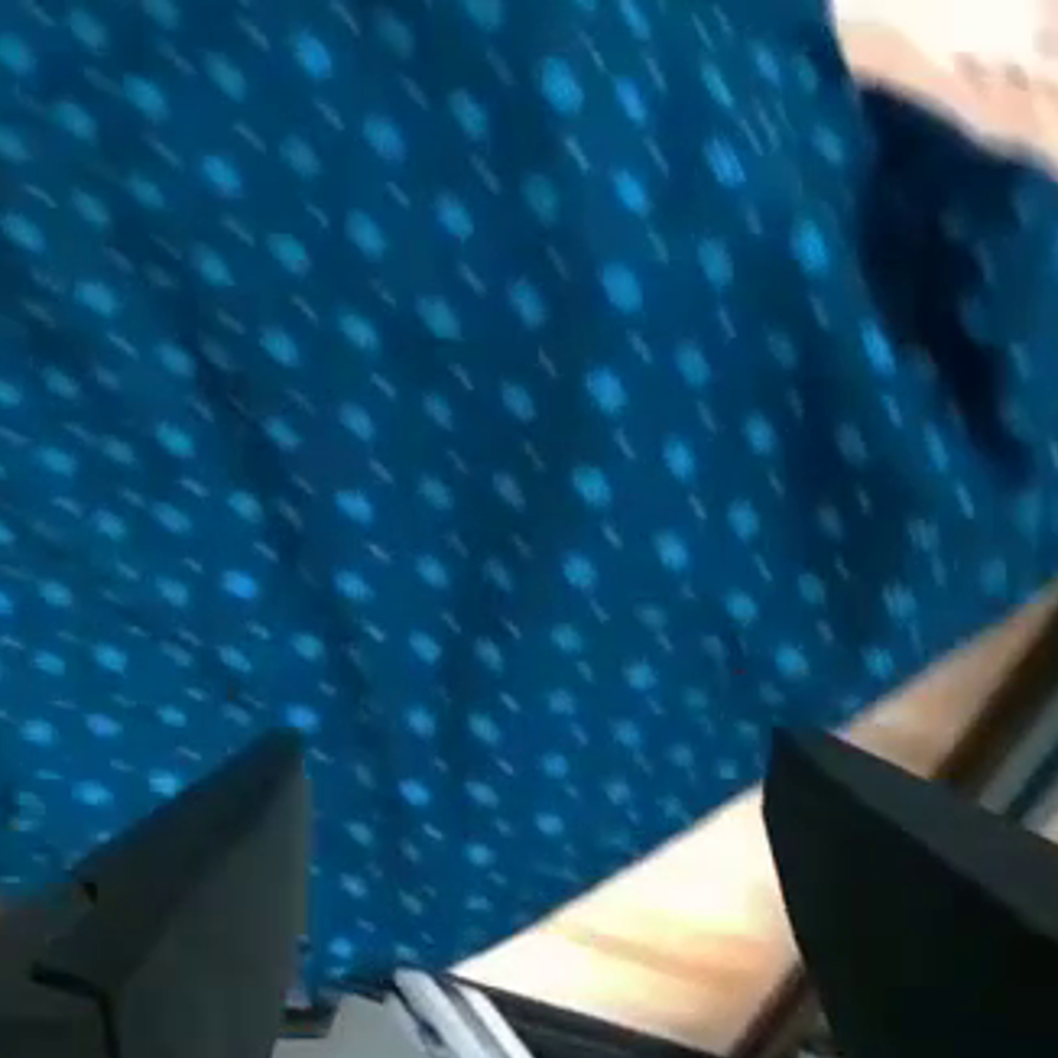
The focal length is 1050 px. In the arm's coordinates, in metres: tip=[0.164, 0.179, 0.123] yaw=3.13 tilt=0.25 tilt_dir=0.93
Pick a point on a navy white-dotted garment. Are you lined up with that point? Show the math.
Navy white-dotted garment: at (517, 384)
Going straight down, the gripper lands at: (590, 458)
Offset right in the image ≈ -0.013 m
Offset up in the image ≈ 0.010 m
Image right, in the arm's axes = (cos(yaw), sin(yaw)) = (cos(3.13), sin(3.13)) = (-1.000, 0.012)
Image up, in the arm's axes = (-sin(yaw), cos(yaw)) = (-0.012, -1.000)
Move = offset right × image right + offset up × image up = -0.013 × (-1.000, 0.012) + 0.010 × (-0.012, -1.000) = (0.013, -0.010) m
Goal = tip + move = (0.164, 0.179) + (0.013, -0.010) = (0.177, 0.169) m
Length of the move = √(0.013² + (-0.010)²) = 0.016 m
Lined up (within 0.02 m)? 0.016 < 0.02, so yes
